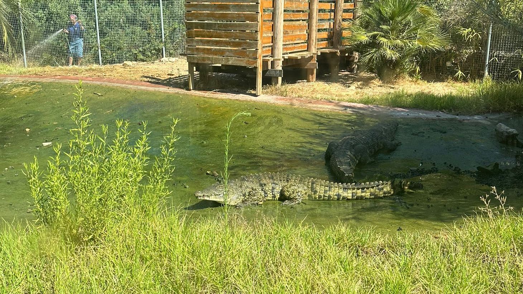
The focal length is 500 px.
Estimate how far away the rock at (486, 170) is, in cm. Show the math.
Opposite edges: (476, 171), (499, 166)
Actual size ≈ 28.7 cm
Apparent size = √((499 - 476)² + (171 - 166)²) = 24 px
Distance = focal length × actual size / apparent size = 500 × 28.7 / 24 = 597.9 cm
